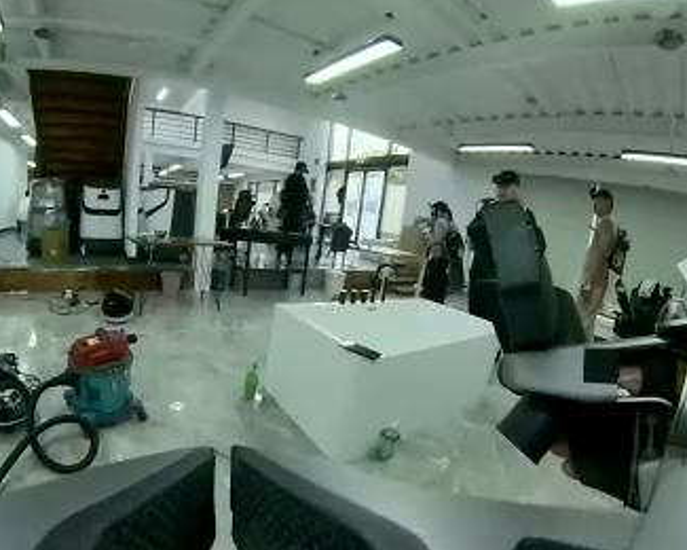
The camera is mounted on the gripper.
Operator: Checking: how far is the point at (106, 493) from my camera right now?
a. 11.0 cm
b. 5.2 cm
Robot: b.
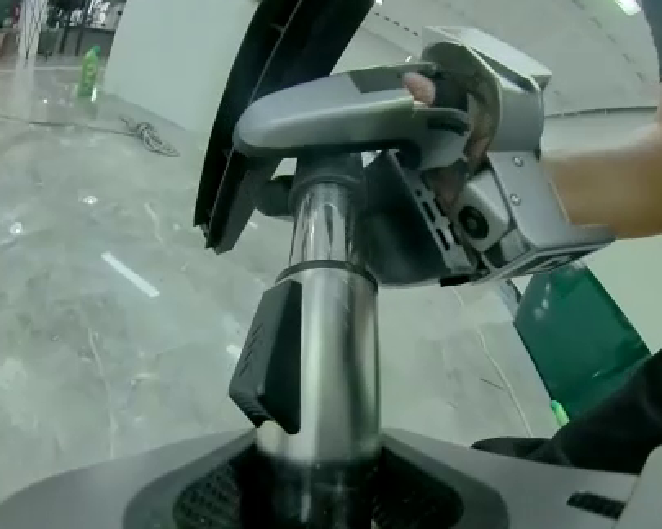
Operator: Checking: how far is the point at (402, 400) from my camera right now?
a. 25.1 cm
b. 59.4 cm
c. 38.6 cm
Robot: c.
